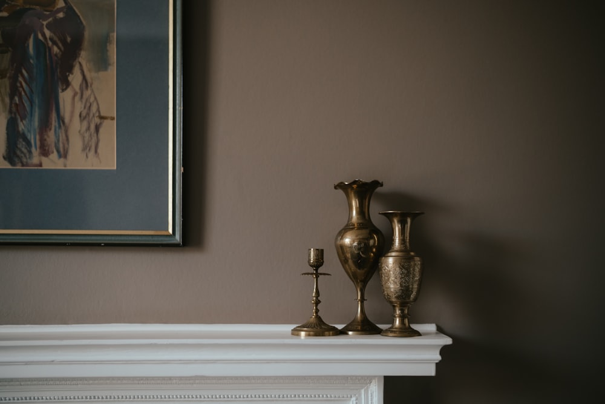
Is the brass candlestick or the tall brass vase near x=359, y=249 the larger object? Answer: The tall brass vase
What would a ruler say the candlestick base near x=315, y=329 is, lengthwise? Answer: 8 centimetres
What's the biggest dimension of the vase base near x=360, y=328? Answer: 7 centimetres
